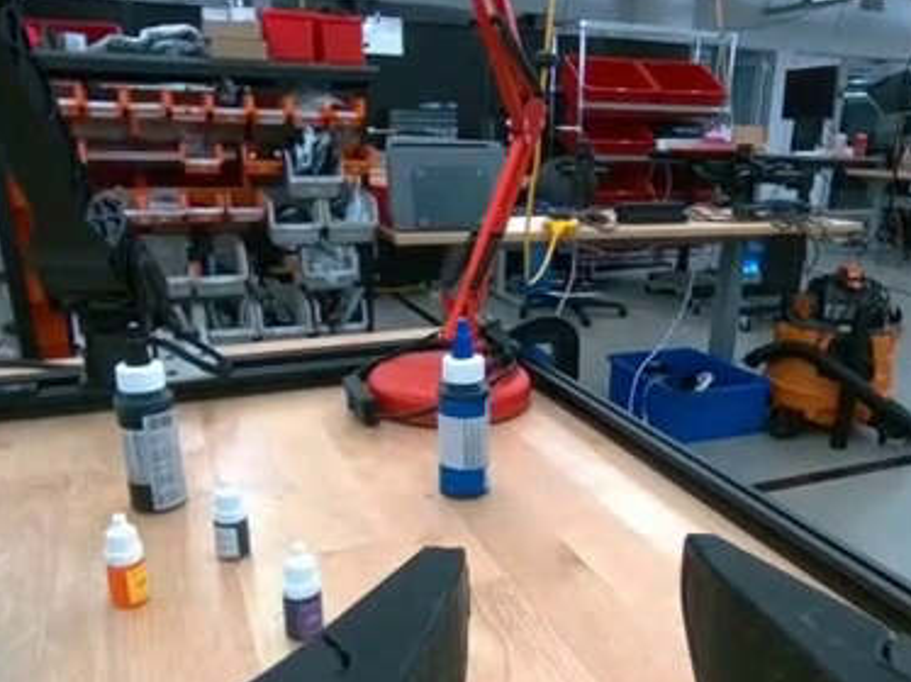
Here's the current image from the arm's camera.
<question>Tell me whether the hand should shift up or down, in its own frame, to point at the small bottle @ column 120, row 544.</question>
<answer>down</answer>
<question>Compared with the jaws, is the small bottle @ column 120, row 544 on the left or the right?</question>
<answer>left</answer>
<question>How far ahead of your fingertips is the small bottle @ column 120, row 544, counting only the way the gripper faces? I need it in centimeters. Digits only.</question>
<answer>26</answer>
